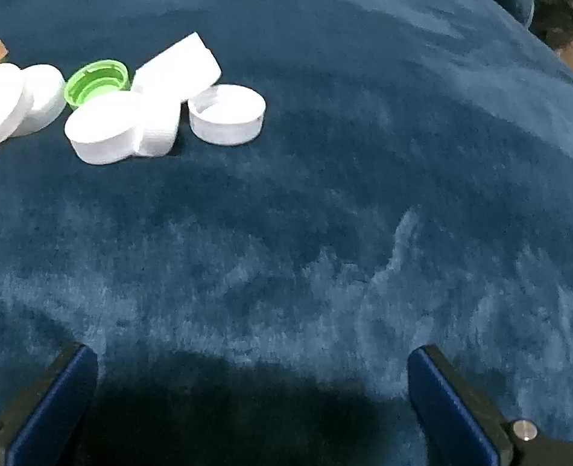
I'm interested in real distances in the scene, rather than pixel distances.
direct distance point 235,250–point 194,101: 6.3 centimeters
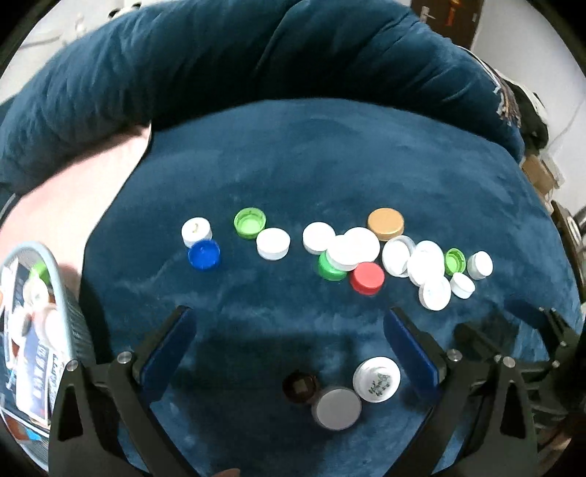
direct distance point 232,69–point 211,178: 21.8 centimeters
